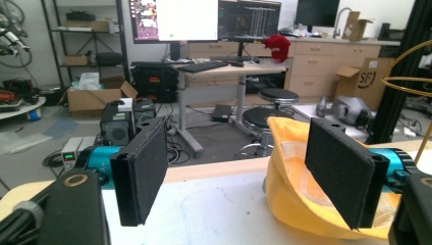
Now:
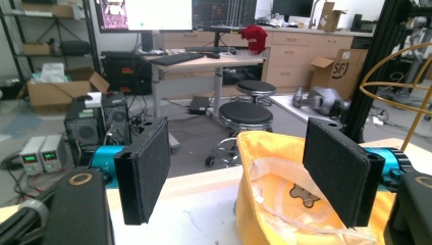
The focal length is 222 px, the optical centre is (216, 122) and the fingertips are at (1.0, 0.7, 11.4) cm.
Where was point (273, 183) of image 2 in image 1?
[298, 167]
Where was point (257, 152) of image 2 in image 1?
[284, 135]
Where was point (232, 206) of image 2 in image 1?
[261, 186]
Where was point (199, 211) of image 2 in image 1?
[231, 189]
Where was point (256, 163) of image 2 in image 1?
[284, 145]
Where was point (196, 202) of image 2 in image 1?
[228, 182]
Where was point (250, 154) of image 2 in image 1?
[278, 136]
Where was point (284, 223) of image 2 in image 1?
[310, 201]
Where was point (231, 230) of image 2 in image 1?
[261, 204]
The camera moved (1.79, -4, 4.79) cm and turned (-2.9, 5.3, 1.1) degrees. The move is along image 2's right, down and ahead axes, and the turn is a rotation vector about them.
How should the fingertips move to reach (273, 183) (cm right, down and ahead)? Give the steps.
In image 1: (298, 167)
Lens distortion: small
Without the rotation = (298, 167) rotated by (2.9, -5.3, -1.1) degrees = (275, 153)
Shift in y = 153 - 183 = -30 px
Pixels from centre = 153 - 122 = 31 px
Depth = (focal length * move down - pixels from centre * move ahead) / shift = (222 * (-4) - 31 * 4.79) / (-30) = (-888 - 148.49) / (-30) = -1036.49 / (-30) = 34.5 cm
Right of the camera = (x - centre x) * depth / focal length = (273 - 216) * 34.5 / 222 = 8.9 cm
Down from the camera = (y - centre y) * depth / focal length = (183 - 122) * 34.5 / 222 = 9.5 cm
From the fingertips = (right, down, depth) - fingertips = (8.9, 9.5, 34.5) - (1.0, 0.7, 11.4) = (7.9, 8.8, 23.1) cm
Would the fingertips close on that exact spot? no
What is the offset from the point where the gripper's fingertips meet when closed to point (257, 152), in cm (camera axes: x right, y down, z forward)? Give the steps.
In image 1: (284, 135)
Lens distortion: small
Without the rotation = (284, 135) rotated by (2.9, -5.3, -1.1) degrees = (262, 122)
Shift in y = 122 - 152 = -30 px
Pixels from centre = 122 - 122 = 0 px
Depth = (focal length * move down - pixels from centre * move ahead) / shift = (222 * (-4) - 0 * 4.79) / (-30) = (-888 - 0) / (-30) = -888 / (-30) = 29.6 cm
Right of the camera = (x - centre x) * depth / focal length = (257 - 216) * 29.6 / 222 = 5.5 cm
Down from the camera = (y - centre y) * depth / focal length = (152 - 122) * 29.6 / 222 = 4.0 cm
From the fingertips = (right, down, depth) - fingertips = (5.5, 4.0, 29.6) - (1.0, 0.7, 11.4) = (4.5, 3.3, 18.2) cm
Would the fingertips close on that exact spot? no
